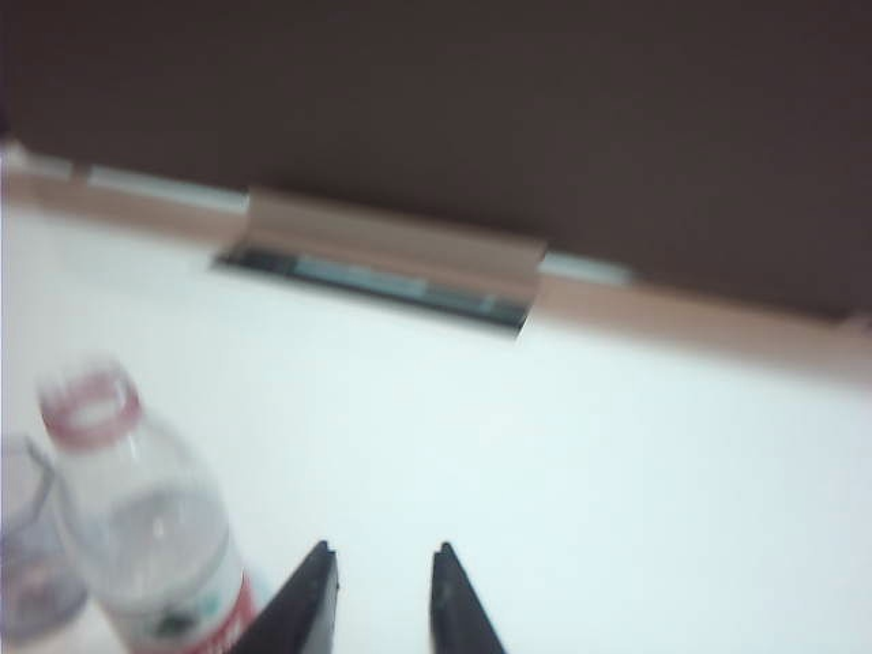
For the fingers to line up with the mug at [36, 547], the hand should shift 217 mm to the left.
Only counting the approach direction, the mug at [36, 547] is forward of the fingertip plane by 158 mm.
